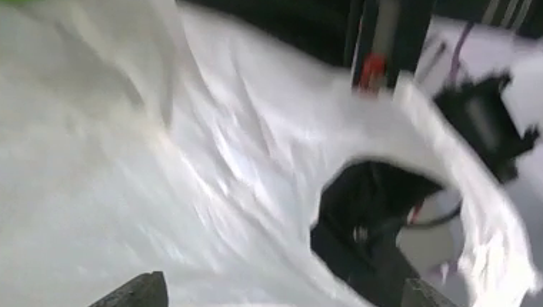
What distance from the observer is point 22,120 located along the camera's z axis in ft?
1.22

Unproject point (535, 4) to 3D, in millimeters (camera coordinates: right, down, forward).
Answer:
(83, -46, 193)

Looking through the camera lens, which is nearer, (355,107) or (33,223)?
(355,107)

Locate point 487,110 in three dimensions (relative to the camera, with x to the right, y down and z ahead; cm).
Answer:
(16.2, -3.2, 45.8)

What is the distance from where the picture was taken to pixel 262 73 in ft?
0.87

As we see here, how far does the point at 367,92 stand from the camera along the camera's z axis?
0.775ft

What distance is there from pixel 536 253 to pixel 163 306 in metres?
0.66

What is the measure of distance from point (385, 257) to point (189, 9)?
32.6cm

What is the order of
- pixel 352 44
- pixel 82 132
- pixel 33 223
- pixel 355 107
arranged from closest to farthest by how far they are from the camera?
pixel 352 44 < pixel 355 107 < pixel 33 223 < pixel 82 132

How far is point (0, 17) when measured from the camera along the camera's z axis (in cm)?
38.9

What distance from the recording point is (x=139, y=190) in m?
0.38

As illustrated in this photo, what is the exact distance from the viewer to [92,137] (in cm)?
39.1

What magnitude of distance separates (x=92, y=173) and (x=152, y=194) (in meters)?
0.04

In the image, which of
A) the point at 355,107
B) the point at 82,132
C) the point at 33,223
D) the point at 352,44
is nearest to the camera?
the point at 352,44

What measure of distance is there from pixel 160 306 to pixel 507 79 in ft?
1.26

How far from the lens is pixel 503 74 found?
1.490 ft

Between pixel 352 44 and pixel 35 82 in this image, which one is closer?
pixel 352 44

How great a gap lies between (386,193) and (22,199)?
12.10 inches

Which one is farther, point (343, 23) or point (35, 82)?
point (35, 82)

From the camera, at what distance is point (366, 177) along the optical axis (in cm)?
54.2

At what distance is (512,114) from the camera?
45.7 cm

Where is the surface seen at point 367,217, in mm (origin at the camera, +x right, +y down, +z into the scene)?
(83, 56, 524)

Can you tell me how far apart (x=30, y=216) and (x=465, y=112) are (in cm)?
31.1
